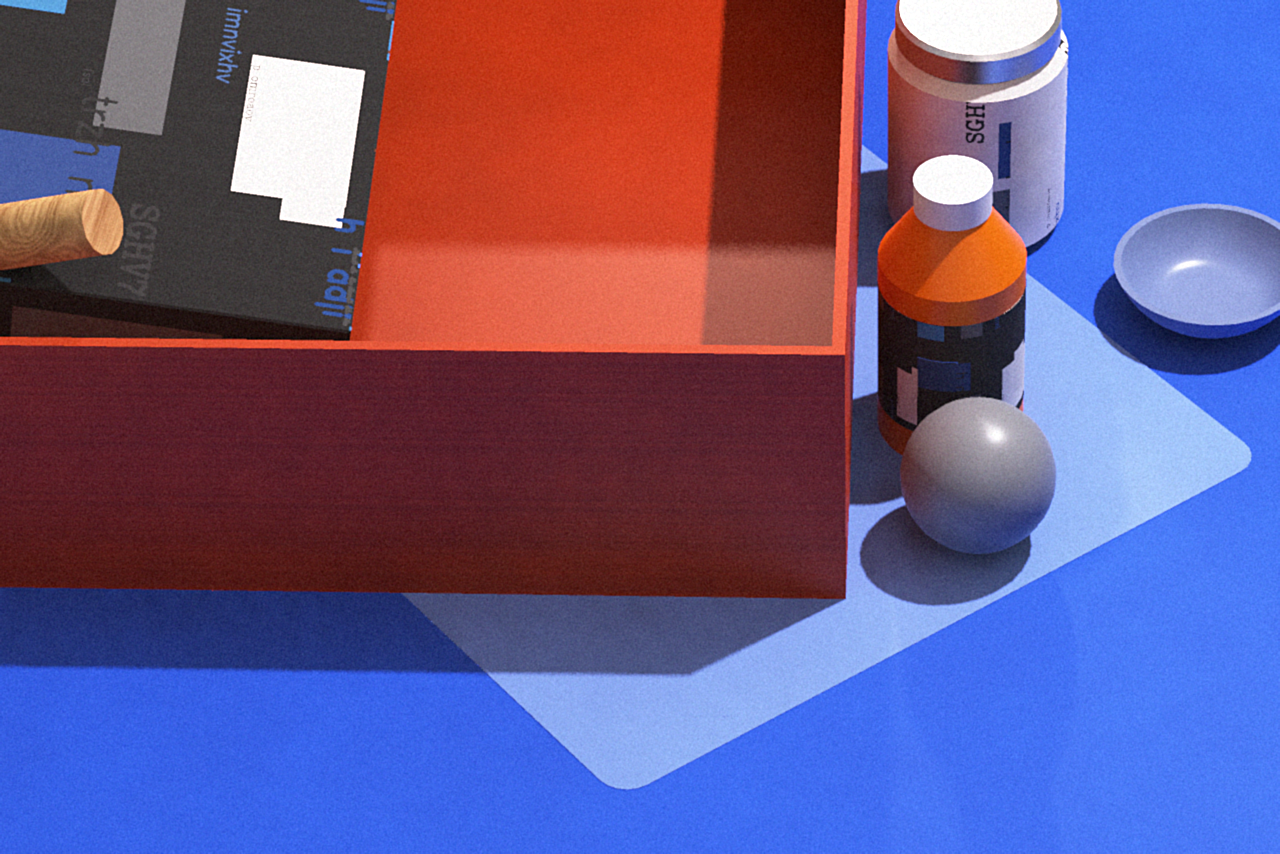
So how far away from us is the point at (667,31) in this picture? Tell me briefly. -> 2.37m.
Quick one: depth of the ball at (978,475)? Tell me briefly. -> Somewhere near 2.07m.
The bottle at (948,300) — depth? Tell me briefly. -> I'd say 2.10m.
